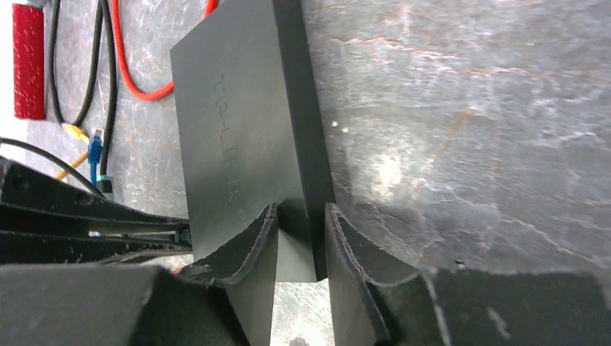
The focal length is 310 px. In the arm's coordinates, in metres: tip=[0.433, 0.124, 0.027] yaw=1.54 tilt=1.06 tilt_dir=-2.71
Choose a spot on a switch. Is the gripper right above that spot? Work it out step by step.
Switch: at (245, 137)
Spot straight below the gripper: (301, 209)
Gap right in the picture ≈ -0.034 m
Gap up in the picture ≈ 0.037 m
Picture right, in the arm's axes = (cos(yaw), sin(yaw)) = (cos(1.54), sin(1.54)) = (0.031, 1.000)
Picture up, in the arm's axes = (-sin(yaw), cos(yaw)) = (-1.000, 0.031)
Move = gap right · picture right + gap up · picture up = -0.034 · (0.031, 1.000) + 0.037 · (-1.000, 0.031) = (-0.038, -0.033) m
Goal = tip + move = (0.433, 0.124) + (-0.038, -0.033) = (0.395, 0.091) m
Length of the move = √((-0.038)² + (-0.033)²) = 0.050 m
Lined up (within 0.02 m)? 0.050 ≥ 0.02, so no
